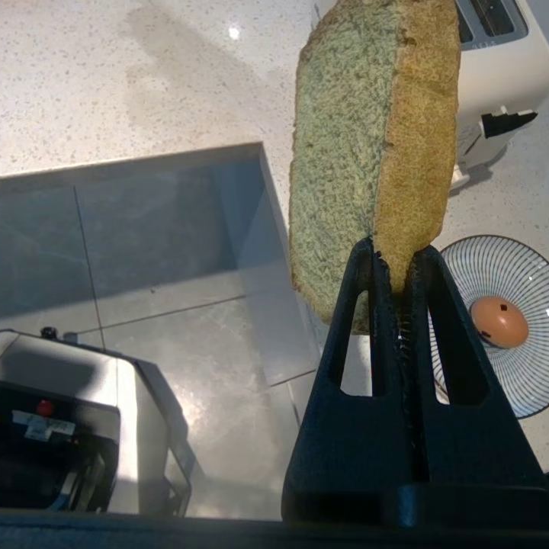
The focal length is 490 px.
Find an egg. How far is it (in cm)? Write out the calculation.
Pixel: (498, 321)
Edge pixels: (487, 297), (513, 347)
Apparent size = √((513 − 487)² + (347 − 297)²) = 56 px
Real size ≈ 5.3 cm
Distance = focal length × real size / apparent size = 490 × 5.3 / 56 = 46.4 cm
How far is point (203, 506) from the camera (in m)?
1.178
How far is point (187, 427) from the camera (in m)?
1.206
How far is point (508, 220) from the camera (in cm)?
55.1
